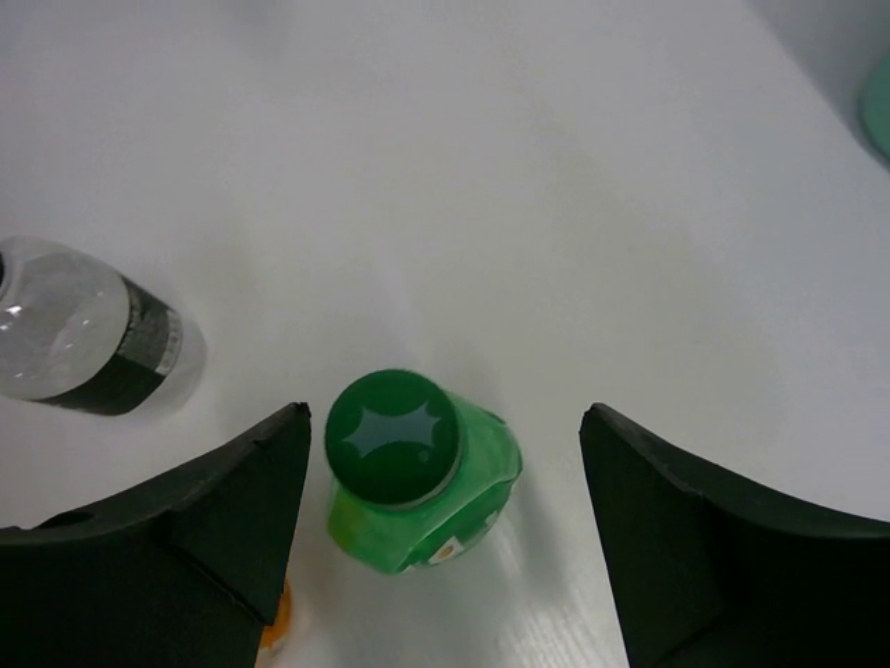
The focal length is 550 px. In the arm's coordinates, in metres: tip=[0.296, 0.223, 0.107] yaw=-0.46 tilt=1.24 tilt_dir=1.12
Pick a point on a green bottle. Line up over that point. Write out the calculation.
Green bottle: at (417, 487)
Going straight down, the gripper lands at: (444, 420)
Error right in the picture ≈ -0.004 m
Error up in the picture ≈ -0.022 m
Picture right, in the arm's axes = (cos(yaw), sin(yaw)) = (cos(-0.46), sin(-0.46)) = (0.896, -0.444)
Picture up, in the arm's axes = (-sin(yaw), cos(yaw)) = (0.444, 0.896)
Move = error right × picture right + error up × picture up = -0.004 × (0.896, -0.444) + (-0.022) × (0.444, 0.896) = (-0.013, -0.018) m
Goal = tip + move = (0.296, 0.223) + (-0.013, -0.018) = (0.283, 0.205) m
Length of the move = √((-0.013)² + (-0.018)²) = 0.022 m
Lined up to begin with (within 0.02 m)? 0.022 ≥ 0.02, so no
